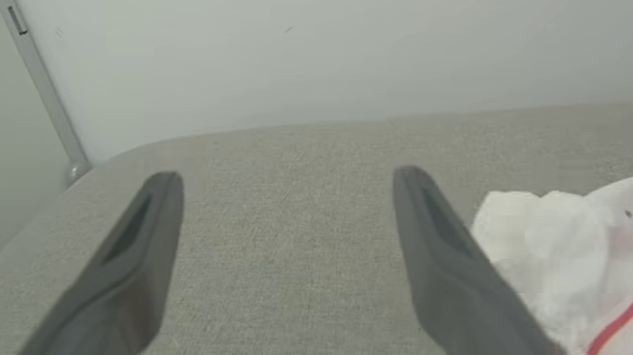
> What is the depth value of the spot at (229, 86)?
66.7 cm
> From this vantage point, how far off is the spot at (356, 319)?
26.4 cm
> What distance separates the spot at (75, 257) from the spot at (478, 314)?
34.4 cm
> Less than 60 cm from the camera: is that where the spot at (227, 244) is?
yes
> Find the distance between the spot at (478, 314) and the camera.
7.4 cm
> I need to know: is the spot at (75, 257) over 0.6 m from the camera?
no
